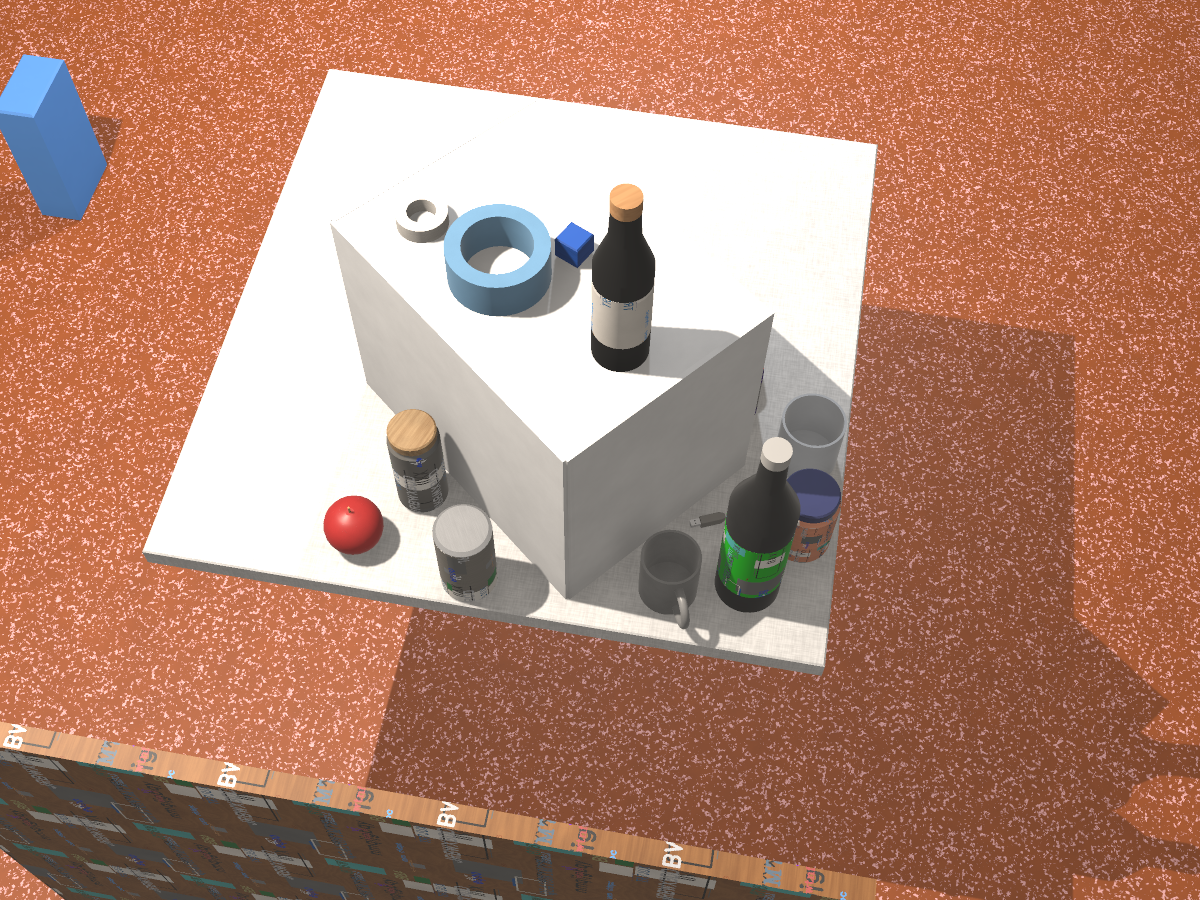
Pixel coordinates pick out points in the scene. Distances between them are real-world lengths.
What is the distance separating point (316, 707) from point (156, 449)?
0.59 metres

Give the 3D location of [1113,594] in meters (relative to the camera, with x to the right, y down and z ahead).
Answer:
(0.879, 0.247, 2.424)

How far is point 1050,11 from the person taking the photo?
316.8 centimetres

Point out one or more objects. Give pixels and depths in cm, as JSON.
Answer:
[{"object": "plug", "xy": [708, 520], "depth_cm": 168.6}, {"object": "can", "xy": [465, 552], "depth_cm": 153.8}]

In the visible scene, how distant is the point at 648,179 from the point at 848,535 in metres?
0.81

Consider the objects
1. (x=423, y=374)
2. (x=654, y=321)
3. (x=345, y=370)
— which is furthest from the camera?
(x=345, y=370)

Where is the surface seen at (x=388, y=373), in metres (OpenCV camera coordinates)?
(-0.252, -0.091, 1.689)

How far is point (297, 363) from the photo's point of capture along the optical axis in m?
1.81

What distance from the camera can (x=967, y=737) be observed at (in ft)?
7.51

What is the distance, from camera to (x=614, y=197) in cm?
125.0

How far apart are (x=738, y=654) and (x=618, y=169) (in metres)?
0.74

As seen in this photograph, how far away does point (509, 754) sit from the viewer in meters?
2.27

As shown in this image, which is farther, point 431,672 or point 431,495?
point 431,672

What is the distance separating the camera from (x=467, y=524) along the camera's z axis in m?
1.56

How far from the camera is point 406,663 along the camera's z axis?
7.687 feet

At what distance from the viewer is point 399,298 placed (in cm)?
148.9

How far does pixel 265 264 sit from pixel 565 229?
22.67 inches
